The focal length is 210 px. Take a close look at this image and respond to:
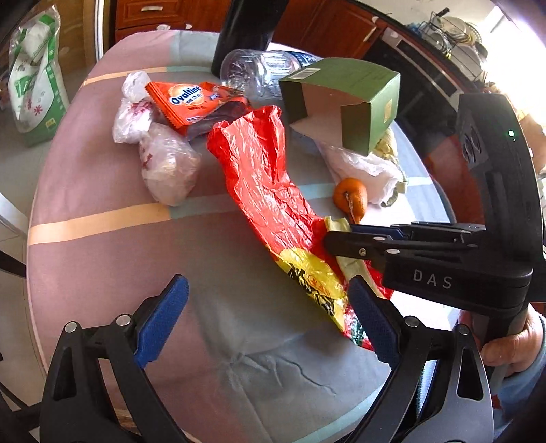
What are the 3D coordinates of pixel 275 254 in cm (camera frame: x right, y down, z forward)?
(0.5, 2.0, 12.7)

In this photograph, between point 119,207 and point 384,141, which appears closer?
point 119,207

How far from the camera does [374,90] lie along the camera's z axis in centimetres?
13.4

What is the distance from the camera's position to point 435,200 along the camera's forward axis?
0.299m

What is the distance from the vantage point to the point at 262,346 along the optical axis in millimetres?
120

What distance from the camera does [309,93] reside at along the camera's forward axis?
0.164 meters

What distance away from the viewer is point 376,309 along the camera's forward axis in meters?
0.077

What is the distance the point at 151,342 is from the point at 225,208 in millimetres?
106

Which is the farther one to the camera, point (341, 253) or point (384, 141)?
point (384, 141)

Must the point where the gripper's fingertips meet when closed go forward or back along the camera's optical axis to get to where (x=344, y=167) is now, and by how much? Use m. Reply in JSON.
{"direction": "forward", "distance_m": 0.063}

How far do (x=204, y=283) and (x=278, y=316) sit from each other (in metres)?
0.054

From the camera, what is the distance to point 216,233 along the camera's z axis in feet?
0.466

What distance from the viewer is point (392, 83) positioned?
0.143m

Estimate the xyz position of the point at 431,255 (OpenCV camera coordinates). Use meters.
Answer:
(0.080, 0.017, 0.078)

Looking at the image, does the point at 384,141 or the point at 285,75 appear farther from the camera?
the point at 384,141

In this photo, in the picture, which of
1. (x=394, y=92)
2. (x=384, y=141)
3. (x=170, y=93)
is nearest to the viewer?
(x=170, y=93)

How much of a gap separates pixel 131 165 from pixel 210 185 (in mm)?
69

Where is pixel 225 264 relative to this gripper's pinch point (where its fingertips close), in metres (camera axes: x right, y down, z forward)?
(-0.028, -0.006, 0.006)

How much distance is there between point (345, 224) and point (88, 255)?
198mm

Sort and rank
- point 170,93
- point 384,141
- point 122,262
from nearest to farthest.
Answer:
point 122,262, point 170,93, point 384,141

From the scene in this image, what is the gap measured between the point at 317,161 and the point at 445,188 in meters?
0.744

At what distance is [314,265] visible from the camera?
0.143 metres

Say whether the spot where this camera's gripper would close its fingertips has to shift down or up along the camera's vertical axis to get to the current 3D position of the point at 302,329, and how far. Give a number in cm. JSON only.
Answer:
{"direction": "down", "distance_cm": 4.2}

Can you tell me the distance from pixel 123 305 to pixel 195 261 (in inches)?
2.29

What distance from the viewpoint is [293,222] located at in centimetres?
14.9

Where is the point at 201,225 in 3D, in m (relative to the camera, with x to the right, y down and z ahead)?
(-0.046, 0.003, 0.141)

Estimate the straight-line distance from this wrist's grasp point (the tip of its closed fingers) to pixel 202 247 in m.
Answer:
0.046
